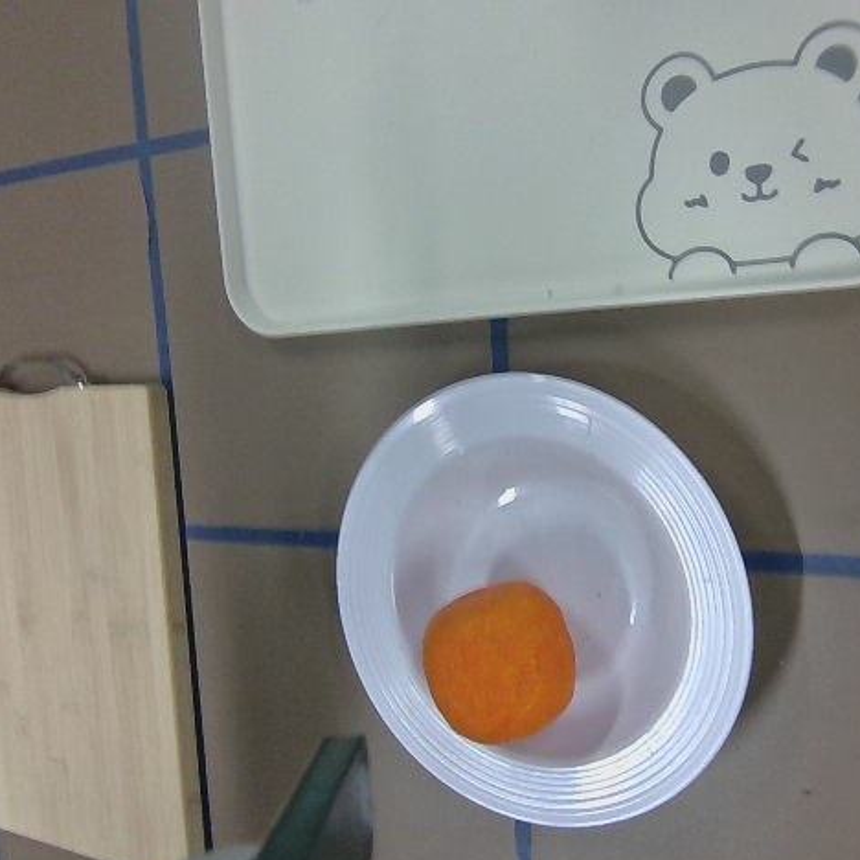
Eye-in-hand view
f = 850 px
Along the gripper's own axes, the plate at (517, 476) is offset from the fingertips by 3 cm left, 1 cm up and 28 cm forward.
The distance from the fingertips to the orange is 24 cm.
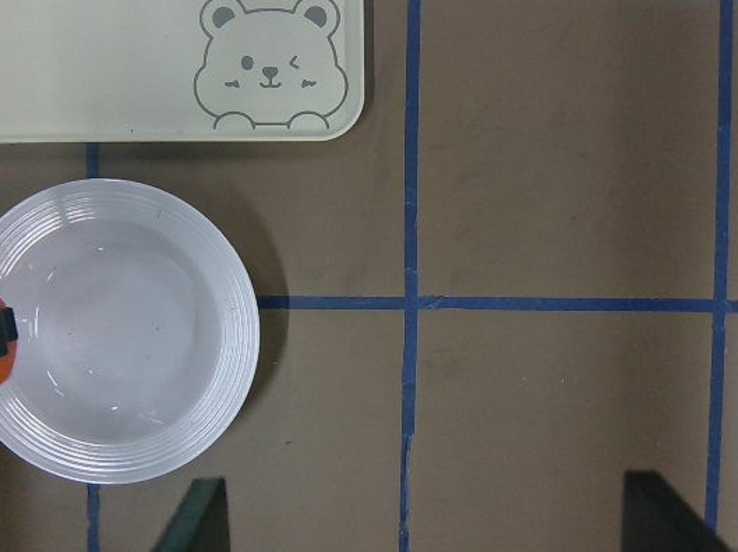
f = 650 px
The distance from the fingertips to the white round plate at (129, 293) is 39 cm.
